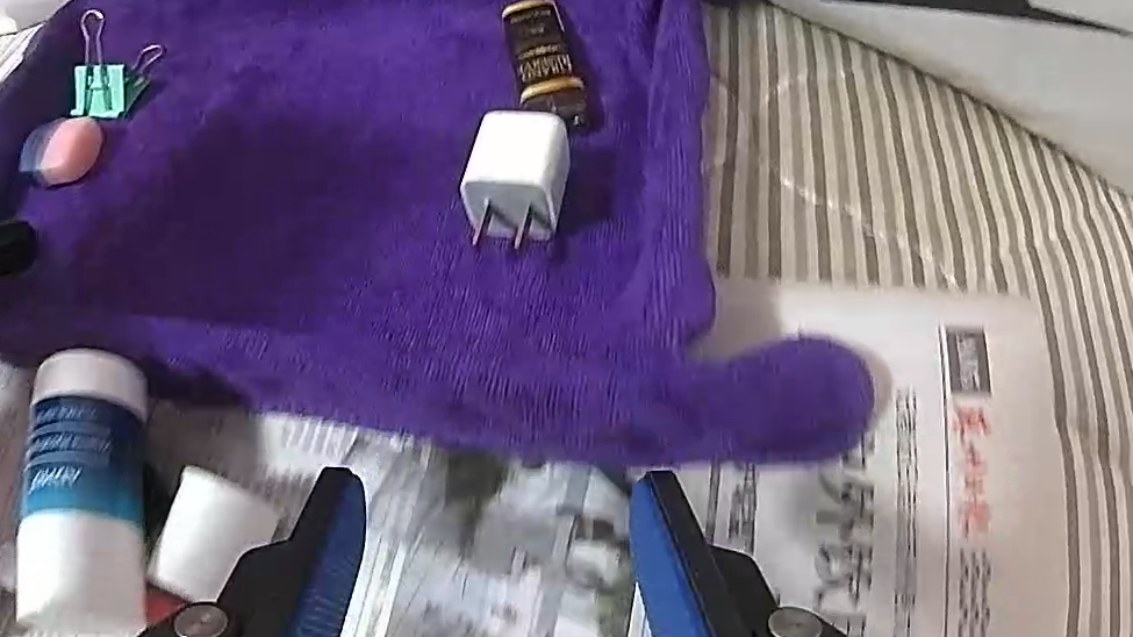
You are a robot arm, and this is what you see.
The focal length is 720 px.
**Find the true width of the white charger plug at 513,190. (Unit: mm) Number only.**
30

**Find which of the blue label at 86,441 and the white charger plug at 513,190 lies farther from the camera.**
white charger plug

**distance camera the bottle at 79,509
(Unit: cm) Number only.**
15.3

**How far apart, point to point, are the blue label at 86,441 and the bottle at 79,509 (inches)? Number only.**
0.8

